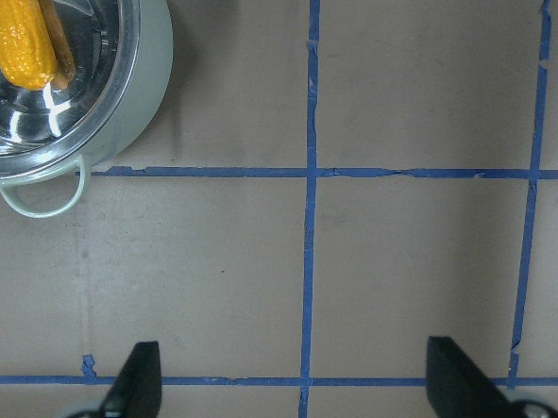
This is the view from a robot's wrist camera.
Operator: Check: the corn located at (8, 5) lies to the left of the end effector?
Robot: yes
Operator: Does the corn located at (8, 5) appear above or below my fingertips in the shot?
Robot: above
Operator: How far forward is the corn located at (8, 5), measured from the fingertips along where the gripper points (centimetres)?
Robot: 21.8 cm
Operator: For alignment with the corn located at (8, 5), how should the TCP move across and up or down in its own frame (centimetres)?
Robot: 21.8 cm to the left, 19.3 cm up
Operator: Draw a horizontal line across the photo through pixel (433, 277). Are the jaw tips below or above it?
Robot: below
